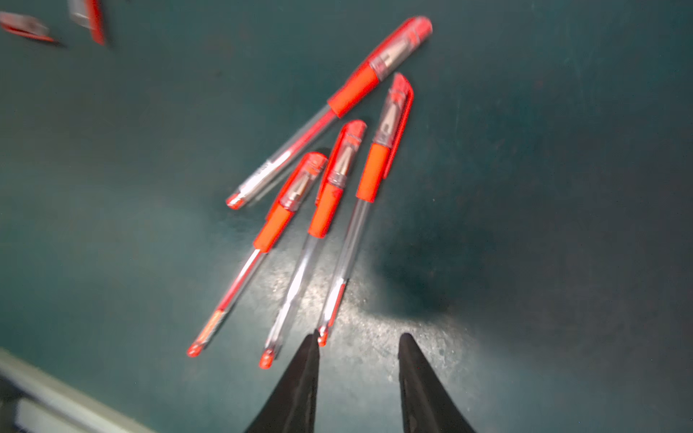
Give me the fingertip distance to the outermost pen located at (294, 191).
About 8.5 centimeters
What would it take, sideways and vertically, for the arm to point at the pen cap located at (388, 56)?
Right by 1.7 centimeters, up by 9.9 centimeters
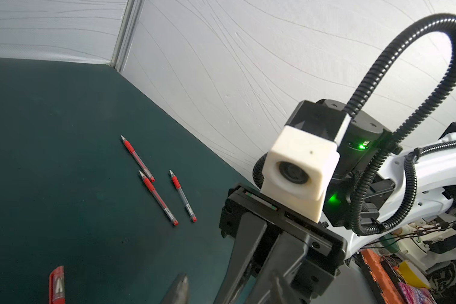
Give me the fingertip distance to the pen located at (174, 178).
About 38.8 centimeters
